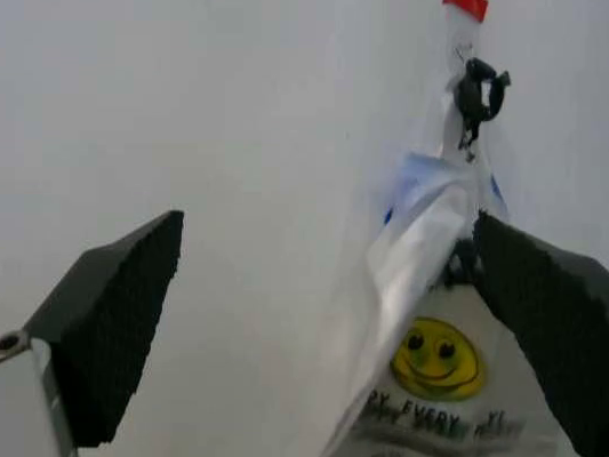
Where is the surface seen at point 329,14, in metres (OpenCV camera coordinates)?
(0.027, -0.169, 0.387)

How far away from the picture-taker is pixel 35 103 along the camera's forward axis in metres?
0.329

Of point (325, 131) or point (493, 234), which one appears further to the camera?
point (325, 131)

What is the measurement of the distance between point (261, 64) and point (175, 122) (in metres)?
0.097

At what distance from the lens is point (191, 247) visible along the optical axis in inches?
14.84

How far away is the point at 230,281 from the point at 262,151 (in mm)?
108

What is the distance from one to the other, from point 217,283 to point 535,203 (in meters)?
0.403

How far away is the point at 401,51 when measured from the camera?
1.349 ft

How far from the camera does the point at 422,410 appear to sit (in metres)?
0.442

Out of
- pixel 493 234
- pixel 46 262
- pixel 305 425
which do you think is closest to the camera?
pixel 493 234

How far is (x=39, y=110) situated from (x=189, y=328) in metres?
0.209

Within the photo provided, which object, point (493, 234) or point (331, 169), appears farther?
point (331, 169)

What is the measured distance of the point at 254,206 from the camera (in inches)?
15.32

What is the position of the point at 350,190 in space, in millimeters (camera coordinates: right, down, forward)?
(51, -32, 413)

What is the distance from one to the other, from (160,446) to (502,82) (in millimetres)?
488

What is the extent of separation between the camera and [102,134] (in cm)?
34.5

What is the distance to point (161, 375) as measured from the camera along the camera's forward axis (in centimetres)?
38.4

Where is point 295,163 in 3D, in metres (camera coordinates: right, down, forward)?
(-0.010, -0.052, 0.395)

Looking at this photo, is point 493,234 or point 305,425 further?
point 305,425

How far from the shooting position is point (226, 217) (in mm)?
383

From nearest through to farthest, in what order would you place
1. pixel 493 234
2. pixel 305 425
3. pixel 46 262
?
pixel 493 234, pixel 46 262, pixel 305 425

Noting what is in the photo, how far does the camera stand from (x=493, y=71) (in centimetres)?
41.1

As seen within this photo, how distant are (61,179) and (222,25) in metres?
0.189
